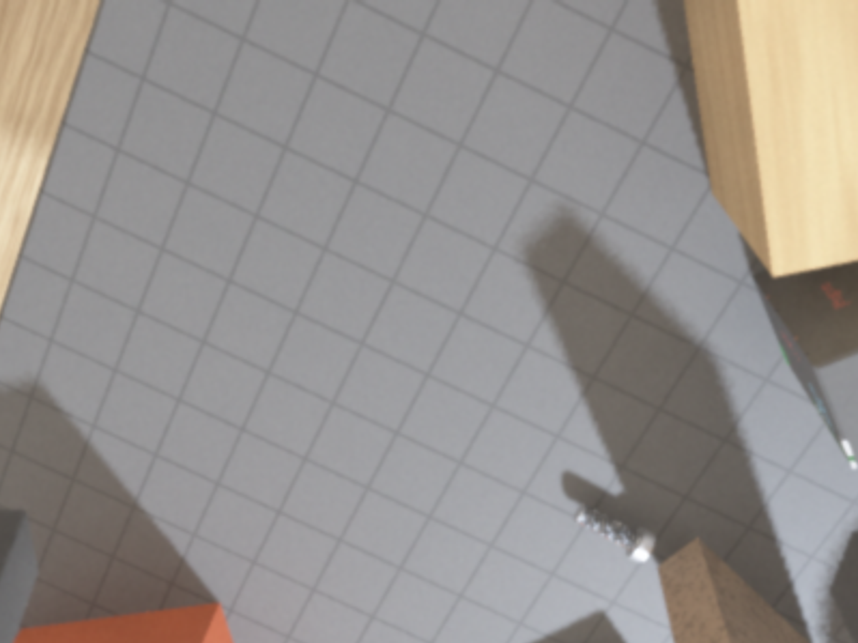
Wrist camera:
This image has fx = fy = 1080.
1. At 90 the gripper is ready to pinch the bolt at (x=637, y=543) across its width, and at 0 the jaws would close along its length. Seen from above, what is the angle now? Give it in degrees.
~26°.
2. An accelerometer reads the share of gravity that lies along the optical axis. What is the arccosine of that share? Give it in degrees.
~20°.
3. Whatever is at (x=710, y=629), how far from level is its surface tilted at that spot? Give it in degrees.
~90°.
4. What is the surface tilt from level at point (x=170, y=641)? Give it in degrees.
~90°.
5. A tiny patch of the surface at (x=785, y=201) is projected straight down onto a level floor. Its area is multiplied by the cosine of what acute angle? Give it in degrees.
~0°.
